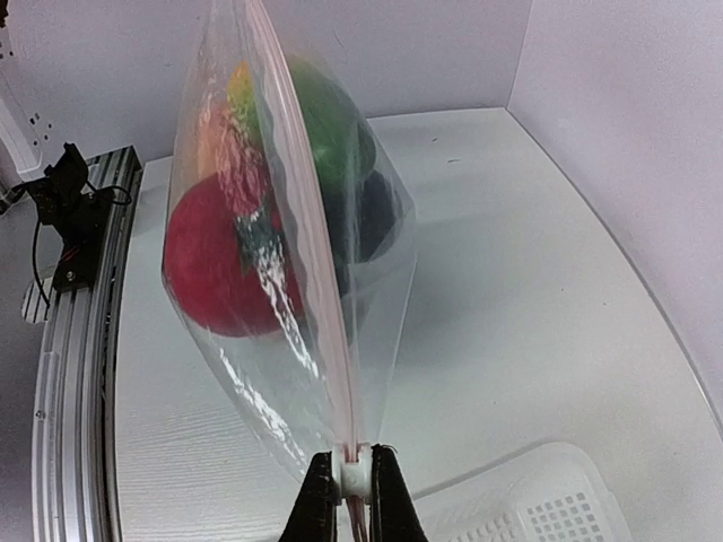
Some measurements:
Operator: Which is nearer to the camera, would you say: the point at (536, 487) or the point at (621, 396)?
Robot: The point at (536, 487).
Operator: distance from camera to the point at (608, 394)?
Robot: Approximately 36.3 centimeters.
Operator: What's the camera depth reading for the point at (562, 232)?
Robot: Approximately 50.5 centimeters.
